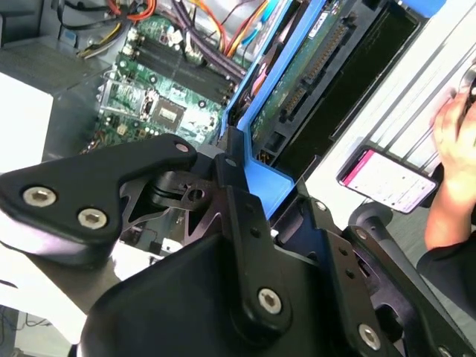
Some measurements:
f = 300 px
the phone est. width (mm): 75
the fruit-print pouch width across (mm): No fruit-print pouch in view
